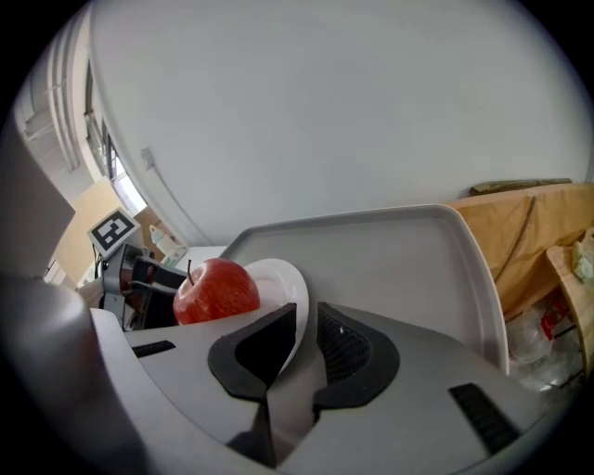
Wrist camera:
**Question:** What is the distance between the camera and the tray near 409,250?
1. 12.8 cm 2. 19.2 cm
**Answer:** 1

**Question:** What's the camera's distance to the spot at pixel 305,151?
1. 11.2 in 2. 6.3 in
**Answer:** 1

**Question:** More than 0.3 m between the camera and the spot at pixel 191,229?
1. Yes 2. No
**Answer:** 1

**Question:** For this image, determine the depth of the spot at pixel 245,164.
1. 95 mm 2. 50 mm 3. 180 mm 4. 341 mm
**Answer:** 4

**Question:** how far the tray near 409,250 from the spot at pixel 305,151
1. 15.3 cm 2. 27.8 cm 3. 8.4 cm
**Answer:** 2

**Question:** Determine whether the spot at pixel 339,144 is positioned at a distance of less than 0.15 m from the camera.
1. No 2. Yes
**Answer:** 1

